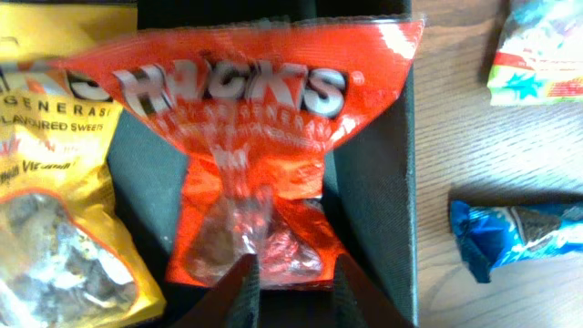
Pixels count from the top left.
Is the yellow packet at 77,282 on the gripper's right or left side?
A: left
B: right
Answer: A
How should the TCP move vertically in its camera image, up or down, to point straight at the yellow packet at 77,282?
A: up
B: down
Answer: B
